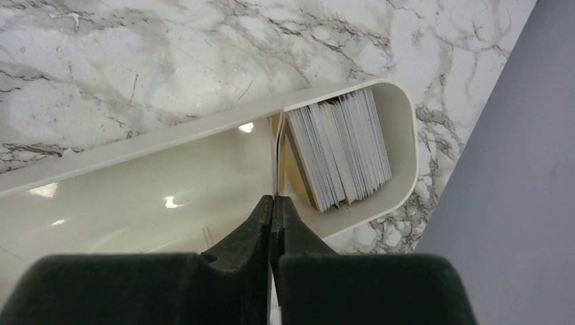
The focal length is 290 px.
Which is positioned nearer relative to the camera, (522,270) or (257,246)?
(257,246)

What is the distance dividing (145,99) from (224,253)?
7.13 inches

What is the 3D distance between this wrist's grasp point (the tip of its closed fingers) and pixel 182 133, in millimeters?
96

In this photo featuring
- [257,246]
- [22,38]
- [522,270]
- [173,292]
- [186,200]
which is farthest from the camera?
[522,270]

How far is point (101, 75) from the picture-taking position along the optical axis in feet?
0.663

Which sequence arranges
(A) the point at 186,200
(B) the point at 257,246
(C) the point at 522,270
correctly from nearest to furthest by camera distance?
(B) the point at 257,246 → (A) the point at 186,200 → (C) the point at 522,270

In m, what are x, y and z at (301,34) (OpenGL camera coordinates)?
(0.010, 0.112, -0.252)

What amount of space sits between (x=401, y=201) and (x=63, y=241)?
258 millimetres

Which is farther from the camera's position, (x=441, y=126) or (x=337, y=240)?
(x=441, y=126)

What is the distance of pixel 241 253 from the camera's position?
76 mm

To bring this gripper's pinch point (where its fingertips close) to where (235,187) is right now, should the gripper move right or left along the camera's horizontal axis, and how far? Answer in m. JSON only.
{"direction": "left", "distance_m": 0.040}

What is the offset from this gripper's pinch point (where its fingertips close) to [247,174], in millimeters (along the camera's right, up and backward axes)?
(-30, 10, -110)

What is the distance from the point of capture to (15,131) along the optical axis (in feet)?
0.625

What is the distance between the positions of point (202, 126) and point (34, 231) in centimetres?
14.1

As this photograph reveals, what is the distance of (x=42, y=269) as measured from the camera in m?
0.033

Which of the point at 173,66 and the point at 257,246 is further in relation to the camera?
the point at 173,66

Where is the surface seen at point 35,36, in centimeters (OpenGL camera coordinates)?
(-16.1, 8.1, -18.4)

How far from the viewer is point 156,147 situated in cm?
18.8

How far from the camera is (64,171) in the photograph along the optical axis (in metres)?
0.175

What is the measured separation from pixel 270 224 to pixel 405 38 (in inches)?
10.78

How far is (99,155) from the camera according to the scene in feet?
0.626

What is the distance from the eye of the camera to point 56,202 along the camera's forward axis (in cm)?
20.8

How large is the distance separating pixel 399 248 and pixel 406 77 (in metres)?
0.202

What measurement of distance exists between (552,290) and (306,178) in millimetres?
272

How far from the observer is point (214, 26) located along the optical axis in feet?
0.733

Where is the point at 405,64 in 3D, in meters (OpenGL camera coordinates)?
(0.119, 0.104, -0.303)

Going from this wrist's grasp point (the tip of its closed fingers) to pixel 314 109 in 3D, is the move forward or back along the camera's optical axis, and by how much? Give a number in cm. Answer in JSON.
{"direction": "forward", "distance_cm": 6.2}
